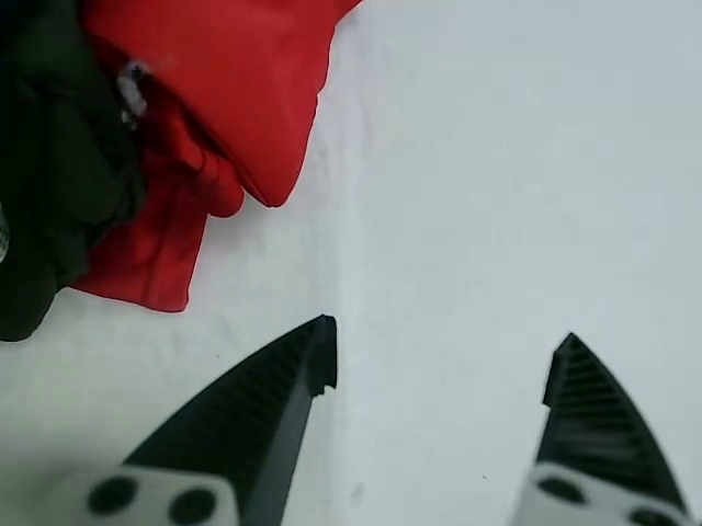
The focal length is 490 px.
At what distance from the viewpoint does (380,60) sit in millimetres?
217

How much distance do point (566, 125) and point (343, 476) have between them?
0.662 ft

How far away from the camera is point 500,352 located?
24.8 cm

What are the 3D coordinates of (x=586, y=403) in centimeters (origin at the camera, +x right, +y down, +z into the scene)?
(4.4, 2.8, 9.8)

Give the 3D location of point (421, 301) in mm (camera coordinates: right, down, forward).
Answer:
(29, 19, 239)

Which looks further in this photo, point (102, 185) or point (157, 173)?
point (157, 173)

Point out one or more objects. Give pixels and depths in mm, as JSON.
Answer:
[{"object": "red shirt", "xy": [207, 100], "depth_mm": 144}]

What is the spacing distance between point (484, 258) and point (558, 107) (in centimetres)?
7.6

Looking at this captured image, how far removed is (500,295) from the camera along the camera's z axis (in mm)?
242

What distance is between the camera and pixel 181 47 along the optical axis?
134 millimetres

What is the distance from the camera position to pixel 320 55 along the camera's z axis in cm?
19.0

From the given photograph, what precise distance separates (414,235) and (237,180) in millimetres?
97

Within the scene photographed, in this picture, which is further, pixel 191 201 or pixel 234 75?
pixel 191 201

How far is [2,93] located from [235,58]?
2.38 inches

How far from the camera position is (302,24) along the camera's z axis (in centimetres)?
17.3

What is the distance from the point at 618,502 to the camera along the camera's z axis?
2.84 inches

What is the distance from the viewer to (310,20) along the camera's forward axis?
0.580 feet

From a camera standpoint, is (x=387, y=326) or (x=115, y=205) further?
(x=387, y=326)
